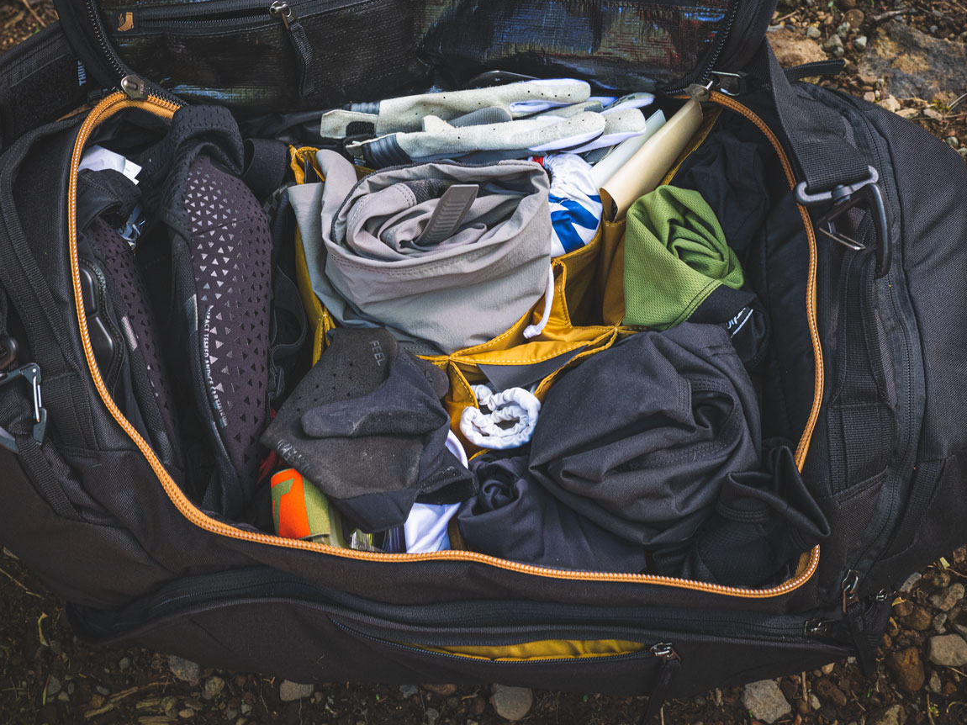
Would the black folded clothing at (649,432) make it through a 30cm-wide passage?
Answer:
Yes.
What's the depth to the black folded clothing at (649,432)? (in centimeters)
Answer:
56.5
